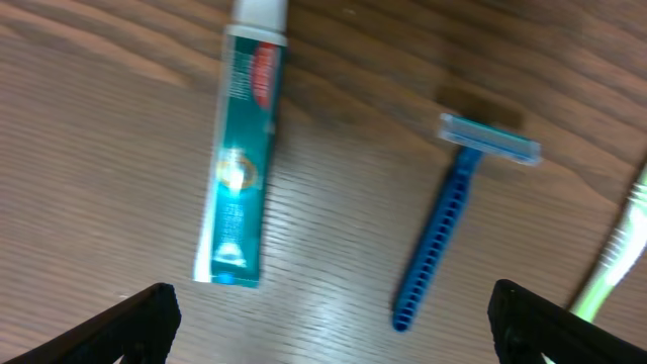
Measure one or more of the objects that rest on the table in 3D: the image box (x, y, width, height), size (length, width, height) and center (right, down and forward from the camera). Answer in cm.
1. blue razor: [392, 114, 149, 218]; [11.2, 4.4, 1.8]; [5.6, 2.7, 15.9] cm

